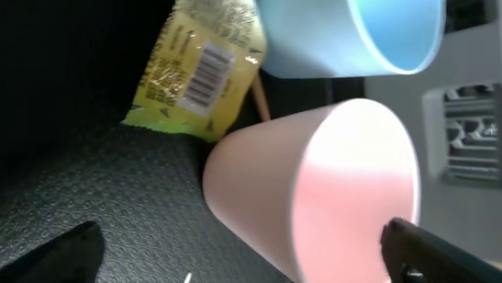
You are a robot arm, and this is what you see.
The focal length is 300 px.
How far into the scene is the pink cup, counting from the camera?
10.0 centimetres
The gripper needs to line up with the pink cup; what side-to-side move does that take?
1.1 centimetres right
